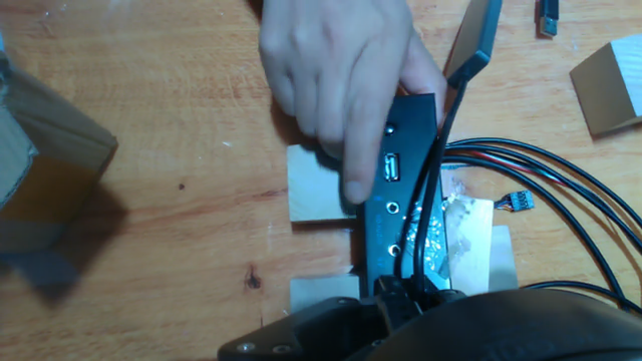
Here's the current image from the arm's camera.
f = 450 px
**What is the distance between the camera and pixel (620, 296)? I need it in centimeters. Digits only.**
30.1

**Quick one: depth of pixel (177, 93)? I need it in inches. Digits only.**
13.5

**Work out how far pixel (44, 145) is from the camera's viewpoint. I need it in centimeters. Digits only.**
26.4

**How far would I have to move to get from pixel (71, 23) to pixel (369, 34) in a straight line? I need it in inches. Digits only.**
10.4

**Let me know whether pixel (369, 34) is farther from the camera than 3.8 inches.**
yes

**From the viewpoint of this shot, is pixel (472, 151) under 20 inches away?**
yes

